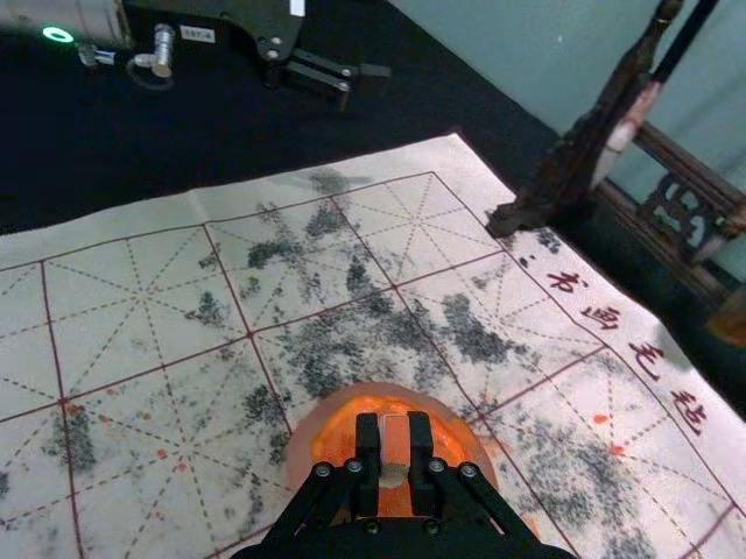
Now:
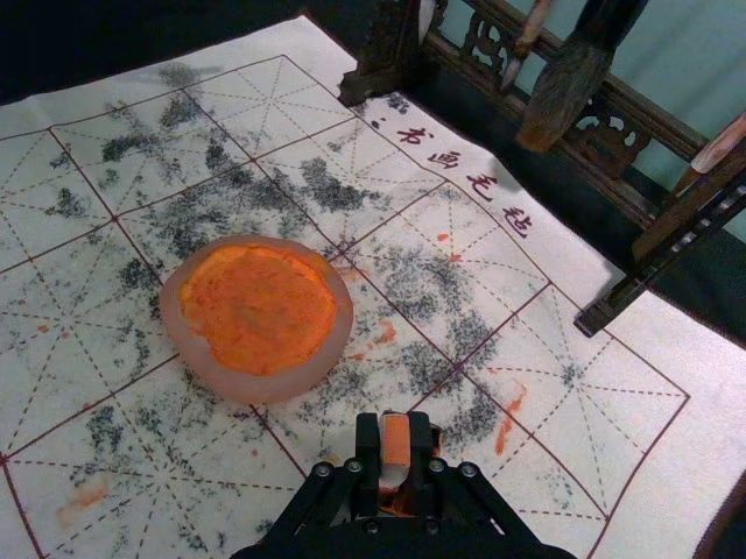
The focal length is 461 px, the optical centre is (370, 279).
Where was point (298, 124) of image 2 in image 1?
[443, 251]
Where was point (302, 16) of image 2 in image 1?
[454, 134]
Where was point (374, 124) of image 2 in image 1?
[523, 261]
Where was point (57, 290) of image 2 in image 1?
[182, 409]
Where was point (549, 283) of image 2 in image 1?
[733, 505]
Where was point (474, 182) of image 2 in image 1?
[638, 352]
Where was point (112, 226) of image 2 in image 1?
[246, 343]
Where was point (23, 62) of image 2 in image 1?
[193, 154]
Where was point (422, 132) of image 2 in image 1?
[575, 278]
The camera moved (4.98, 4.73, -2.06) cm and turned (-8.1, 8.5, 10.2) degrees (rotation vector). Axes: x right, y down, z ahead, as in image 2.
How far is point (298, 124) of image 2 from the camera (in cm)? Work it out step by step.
In image 1: (443, 251)
Lens distortion: small
Corrected for the turn = (443, 251) rotated by (8.1, -8.5, -10.2) degrees = (363, 179)
Shift in x = 363 - 298 = 65 px
Pixels from centre = 363 - 370 = -7 px
Depth = (focal length * move right - pixels from centre * move ahead) / shift = (461 * 4.98 - (-7) * (-2.06)) / 65 = (2295.78 - 14.42) / 65 = 2281.36 / 65 = 35.1 cm
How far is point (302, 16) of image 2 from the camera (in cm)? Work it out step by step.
In image 1: (454, 134)
Lens distortion: small
Corrected for the turn = (454, 134) rotated by (8.1, -8.5, -10.2) degrees = (354, 54)
Shift in x = 354 - 302 = 52 px
Pixels from centre = 354 - 370 = -16 px
Depth = (focal length * move right - pixels from centre * move ahead) / shift = (461 * 4.98 - (-16) * (-2.06)) / 52 = (2295.78 - 32.96) / 52 = 2262.82 / 52 = 43.5 cm
